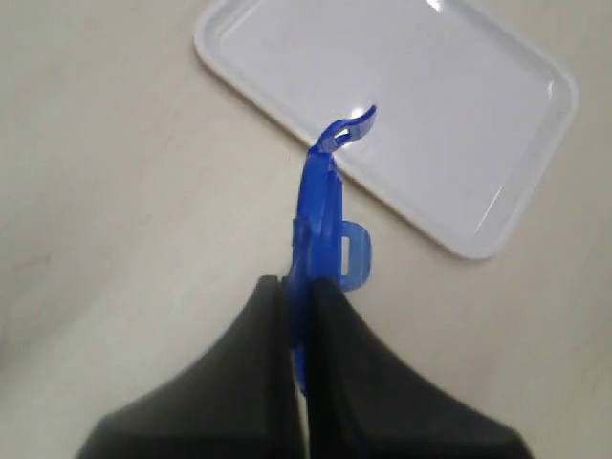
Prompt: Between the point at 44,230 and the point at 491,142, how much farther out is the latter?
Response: 7.7 cm

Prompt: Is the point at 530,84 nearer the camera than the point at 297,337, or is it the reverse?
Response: The point at 297,337

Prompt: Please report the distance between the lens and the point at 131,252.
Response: 28.4 cm

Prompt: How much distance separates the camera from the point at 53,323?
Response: 26.4 cm

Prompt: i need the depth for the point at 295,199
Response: 31.6 cm

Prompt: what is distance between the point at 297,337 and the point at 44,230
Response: 23.6 cm

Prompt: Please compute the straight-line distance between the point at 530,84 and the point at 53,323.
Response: 38.0 cm

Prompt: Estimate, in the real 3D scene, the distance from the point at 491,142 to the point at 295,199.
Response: 15.9 cm

